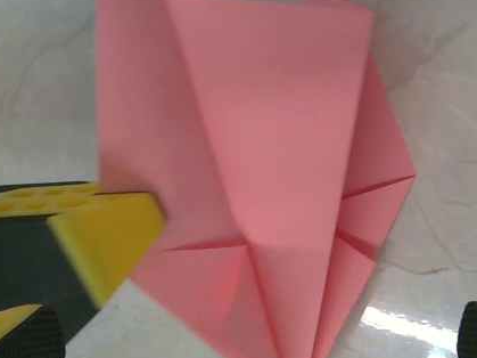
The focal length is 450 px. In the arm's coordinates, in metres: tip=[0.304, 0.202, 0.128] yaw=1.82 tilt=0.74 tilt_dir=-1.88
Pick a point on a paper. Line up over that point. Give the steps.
Paper: pixel (244, 111)
Spot straight below the gripper: (432, 218)
Offset right in the picture: about -0.051 m
Offset up in the picture: about 0.045 m
Picture right, in the arm's axes = (cos(yaw), sin(yaw)) = (cos(1.82), sin(1.82)) = (-0.247, 0.969)
Picture up, in the arm's axes = (-sin(yaw), cos(yaw)) = (-0.969, -0.247)
Move = offset right * picture right + offset up * picture up = -0.051 * (-0.247, 0.969) + 0.045 * (-0.969, -0.247) = (-0.031, -0.061) m
New position = tip + move = (0.304, 0.202) + (-0.031, -0.061) = (0.273, 0.141) m
Length of the move = sqrt((-0.031)^2 + (-0.061)^2) = 0.068 m
Lined up before the move (within 0.02 m)? 0.068 >= 0.02, so no
